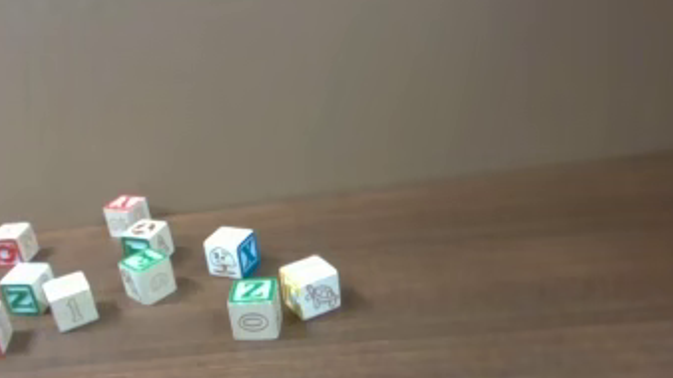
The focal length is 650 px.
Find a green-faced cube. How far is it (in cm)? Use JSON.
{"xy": [253, 303], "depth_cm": 42.2}
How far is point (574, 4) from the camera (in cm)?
54.4
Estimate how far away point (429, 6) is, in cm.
54.6
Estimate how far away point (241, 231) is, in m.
0.511
